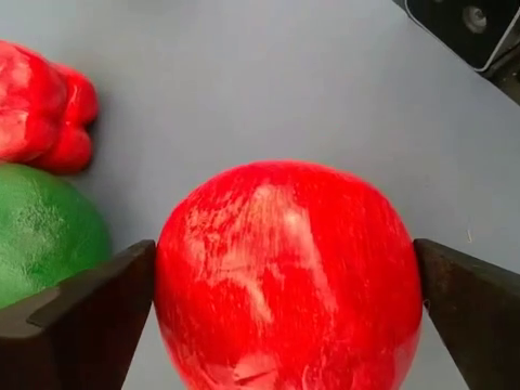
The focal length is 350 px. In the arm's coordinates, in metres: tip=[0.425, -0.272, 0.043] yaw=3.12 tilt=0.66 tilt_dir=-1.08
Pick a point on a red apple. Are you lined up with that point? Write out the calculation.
Red apple: pixel (287, 275)
Spot straight below the gripper: (284, 259)
Offset right in the picture ≈ 0.008 m
Offset up in the picture ≈ -0.005 m
Picture right, in the arm's axes = (cos(yaw), sin(yaw)) = (cos(3.12), sin(3.12)) = (-1.000, 0.022)
Picture up, in the arm's axes = (-sin(yaw), cos(yaw)) = (-0.022, -1.000)
Move = offset right · picture right + offset up · picture up = 0.008 · (-1.000, 0.022) + (-0.005) · (-0.022, -1.000) = (-0.008, 0.005) m
Goal = tip + move = (0.425, -0.272) + (-0.008, 0.005) = (0.417, -0.267) m
Distance to move = √((-0.008)² + 0.005²) = 0.009 m
Lined up (within 0.02 m)? 0.009 < 0.02, so yes
